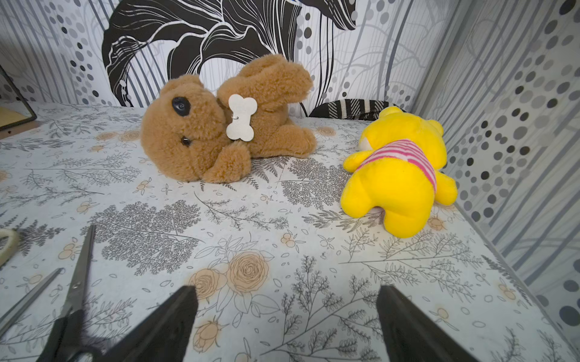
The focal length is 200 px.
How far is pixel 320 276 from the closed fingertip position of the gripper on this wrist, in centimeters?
11.2

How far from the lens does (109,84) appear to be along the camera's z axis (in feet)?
1.436

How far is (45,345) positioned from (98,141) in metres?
0.299

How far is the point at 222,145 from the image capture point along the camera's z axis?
0.849ft

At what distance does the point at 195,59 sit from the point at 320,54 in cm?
25.1

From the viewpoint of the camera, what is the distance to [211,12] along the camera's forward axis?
36.8cm

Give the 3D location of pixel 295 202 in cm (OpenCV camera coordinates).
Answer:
(1.1, 2.7, 26.4)

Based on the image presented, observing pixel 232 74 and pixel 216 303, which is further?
pixel 232 74

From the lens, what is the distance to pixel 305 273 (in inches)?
7.80

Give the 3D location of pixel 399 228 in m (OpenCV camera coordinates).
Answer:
(0.125, 0.049, 0.226)

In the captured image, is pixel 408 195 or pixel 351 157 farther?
pixel 351 157

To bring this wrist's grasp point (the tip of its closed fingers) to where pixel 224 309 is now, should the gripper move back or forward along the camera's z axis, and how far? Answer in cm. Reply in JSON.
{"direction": "forward", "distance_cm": 7.6}

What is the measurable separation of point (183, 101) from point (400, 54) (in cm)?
41.0

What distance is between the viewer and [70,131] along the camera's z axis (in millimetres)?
355

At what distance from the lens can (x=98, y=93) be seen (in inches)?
17.61

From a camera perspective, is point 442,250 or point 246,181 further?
point 246,181

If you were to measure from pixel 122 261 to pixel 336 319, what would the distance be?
204mm

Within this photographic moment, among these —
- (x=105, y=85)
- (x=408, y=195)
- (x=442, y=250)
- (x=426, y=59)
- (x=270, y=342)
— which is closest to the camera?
(x=270, y=342)

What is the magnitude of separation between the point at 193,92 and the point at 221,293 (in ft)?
0.637

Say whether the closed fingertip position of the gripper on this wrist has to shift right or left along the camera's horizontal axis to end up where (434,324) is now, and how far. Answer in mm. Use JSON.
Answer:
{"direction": "right", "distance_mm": 50}

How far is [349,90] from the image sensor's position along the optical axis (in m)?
0.437

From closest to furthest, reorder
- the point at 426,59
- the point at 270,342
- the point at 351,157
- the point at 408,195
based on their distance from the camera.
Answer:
the point at 270,342, the point at 408,195, the point at 351,157, the point at 426,59

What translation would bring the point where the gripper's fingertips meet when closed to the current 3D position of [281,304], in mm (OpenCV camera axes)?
(-5, 50, 82)

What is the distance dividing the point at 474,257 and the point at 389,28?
37.6 cm

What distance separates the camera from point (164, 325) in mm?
72

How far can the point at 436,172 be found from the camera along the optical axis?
23.6cm

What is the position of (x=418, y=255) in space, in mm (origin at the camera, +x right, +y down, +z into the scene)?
(142, 75, 220)
